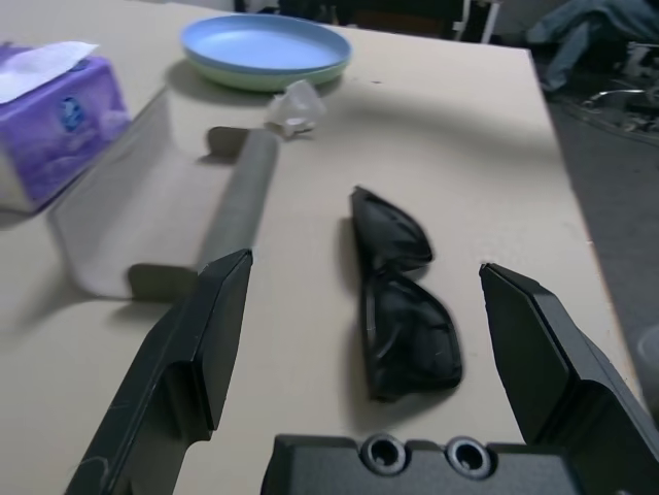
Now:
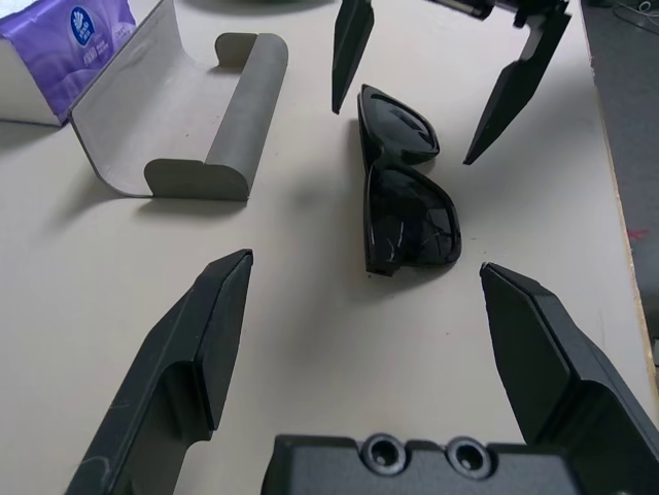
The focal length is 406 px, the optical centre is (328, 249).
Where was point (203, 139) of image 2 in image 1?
[189, 240]
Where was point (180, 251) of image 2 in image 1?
hidden
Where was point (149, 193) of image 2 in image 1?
[129, 295]
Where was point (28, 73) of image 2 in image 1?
[7, 162]
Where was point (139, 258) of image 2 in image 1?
[111, 375]
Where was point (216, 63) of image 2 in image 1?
[206, 154]
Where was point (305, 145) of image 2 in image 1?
[297, 246]
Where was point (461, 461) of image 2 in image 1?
on the gripper
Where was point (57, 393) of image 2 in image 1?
out of view
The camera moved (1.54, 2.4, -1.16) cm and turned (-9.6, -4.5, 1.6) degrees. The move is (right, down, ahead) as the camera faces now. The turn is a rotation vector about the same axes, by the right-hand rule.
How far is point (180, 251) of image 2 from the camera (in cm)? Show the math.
Same point in image 1: hidden, so can't triangulate
Estimated depth ≈ 21.7 cm
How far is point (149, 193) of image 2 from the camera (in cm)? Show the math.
Same point in image 1: (129, 295)
Lens distortion: small
With the camera's turn undone = (129, 295) rotated by (9.6, 4.5, -1.6) degrees = (169, 231)
Parallax in y = 231 - 193 = 38 px
Pixels from centre = 231 - 249 = -18 px
Depth = (focal length * move down - pixels from centre * move ahead) / parallax = (406 * 2.4 - (-18) * (-1.16)) / 38 = (974.4 - 20.88) / 38 = 953.52 / 38 = 25.1 cm
